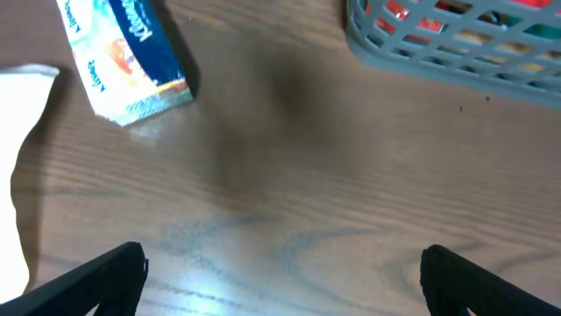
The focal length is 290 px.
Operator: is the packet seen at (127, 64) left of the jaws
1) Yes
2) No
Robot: 1
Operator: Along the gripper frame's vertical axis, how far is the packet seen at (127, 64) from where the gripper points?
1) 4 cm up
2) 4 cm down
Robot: 1
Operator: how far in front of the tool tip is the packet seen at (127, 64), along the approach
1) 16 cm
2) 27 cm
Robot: 1
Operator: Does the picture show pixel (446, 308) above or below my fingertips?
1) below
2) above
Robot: 1
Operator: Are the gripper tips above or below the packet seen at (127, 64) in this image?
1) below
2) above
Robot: 1
